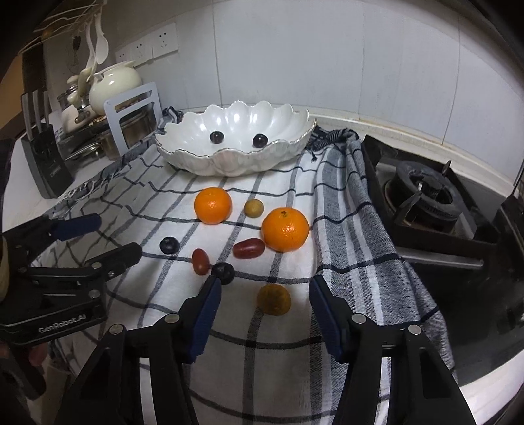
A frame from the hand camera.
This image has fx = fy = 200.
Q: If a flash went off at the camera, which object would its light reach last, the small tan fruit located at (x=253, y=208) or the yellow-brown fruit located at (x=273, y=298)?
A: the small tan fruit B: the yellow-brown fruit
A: A: the small tan fruit
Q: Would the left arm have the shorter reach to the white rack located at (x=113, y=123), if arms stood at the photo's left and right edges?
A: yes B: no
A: A: yes
